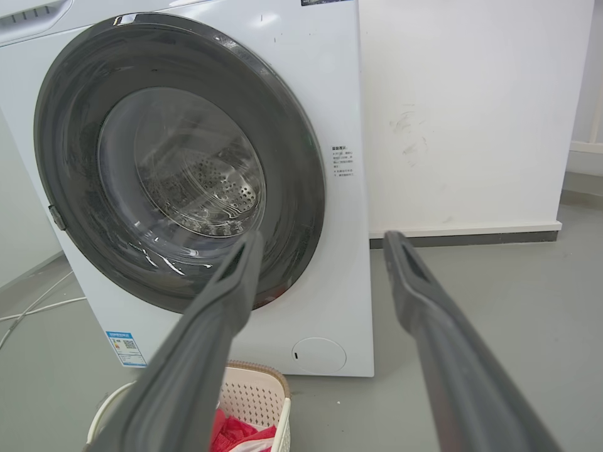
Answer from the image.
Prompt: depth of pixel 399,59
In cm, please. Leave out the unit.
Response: 90.8

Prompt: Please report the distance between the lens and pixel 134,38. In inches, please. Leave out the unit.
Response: 15.9

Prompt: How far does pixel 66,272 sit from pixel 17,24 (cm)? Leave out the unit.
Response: 119.7

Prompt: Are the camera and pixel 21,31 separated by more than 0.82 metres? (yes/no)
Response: No

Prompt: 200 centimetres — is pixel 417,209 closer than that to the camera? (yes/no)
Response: Yes

